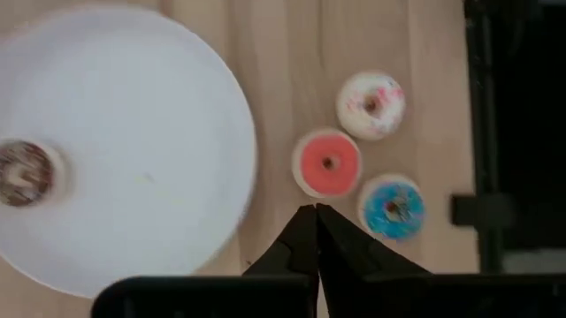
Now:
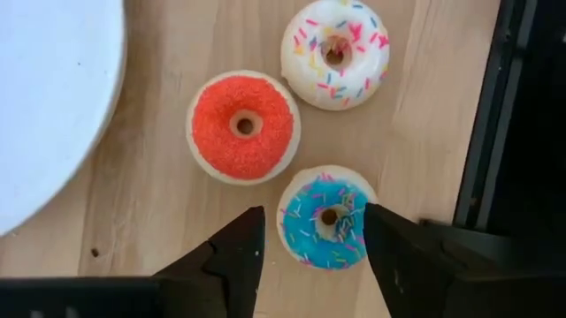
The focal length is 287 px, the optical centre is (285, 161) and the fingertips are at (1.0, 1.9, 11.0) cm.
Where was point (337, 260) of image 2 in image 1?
[403, 231]
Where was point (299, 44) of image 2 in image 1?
[350, 107]
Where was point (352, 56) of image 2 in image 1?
[382, 106]
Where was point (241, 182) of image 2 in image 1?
[333, 196]
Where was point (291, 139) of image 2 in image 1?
[358, 165]
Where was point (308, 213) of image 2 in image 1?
[379, 207]
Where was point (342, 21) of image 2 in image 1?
[372, 88]
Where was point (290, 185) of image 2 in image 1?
[362, 193]
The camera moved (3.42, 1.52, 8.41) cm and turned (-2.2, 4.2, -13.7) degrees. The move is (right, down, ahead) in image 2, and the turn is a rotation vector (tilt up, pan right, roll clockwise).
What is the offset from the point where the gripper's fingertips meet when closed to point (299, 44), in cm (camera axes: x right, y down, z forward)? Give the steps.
Same point in image 1: (350, 107)
Lens distortion: small
Corrected for the turn = (350, 107) rotated by (2.2, -4.2, 13.7) degrees = (341, 111)
Shift in y = 111 - 44 = 67 px
Pixels from centre = 111 - 161 = -50 px
Depth = (focal length * move down - pixels from centre * move ahead) / shift = (287 * 1.52 - (-50) * 8.41) / 67 = (436.24 - (-420.5)) / 67 = 856.74 / 67 = 12.8 cm
Right of the camera = (x - centre x) * depth / focal length = (299 - 285) * 12.8 / 287 = 0.6 cm
Down from the camera = (y - centre y) * depth / focal length = (44 - 161) * 12.8 / 287 = -5.2 cm
Offset = (right, down, depth) - fingertips = (0.6, -5.2, 12.8) - (1.0, 1.9, 11.0) = (-0.4, -7.1, 1.8) cm
Is that point where the fingertips would close? no
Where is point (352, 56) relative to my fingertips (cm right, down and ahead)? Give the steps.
Same point in image 1: (382, 106)
Lens distortion: small
Corrected for the turn = (382, 106) rotated by (2.2, -4.2, 13.7) degrees = (371, 118)
Shift in y = 118 - 56 = 62 px
Pixels from centre = 118 - 161 = -43 px
Depth = (focal length * move down - pixels from centre * move ahead) / shift = (287 * 1.52 - (-43) * 8.41) / 62 = (436.24 - (-361.63)) / 62 = 797.87 / 62 = 12.9 cm
Right of the camera = (x - centre x) * depth / focal length = (352 - 285) * 12.9 / 287 = 3.0 cm
Down from the camera = (y - centre y) * depth / focal length = (56 - 161) * 12.9 / 287 = -4.7 cm
Offset = (right, down, depth) - fingertips = (3.0, -4.7, 12.9) - (1.0, 1.9, 11.0) = (2.0, -6.6, 1.9) cm
Is that point where the fingertips would close? no
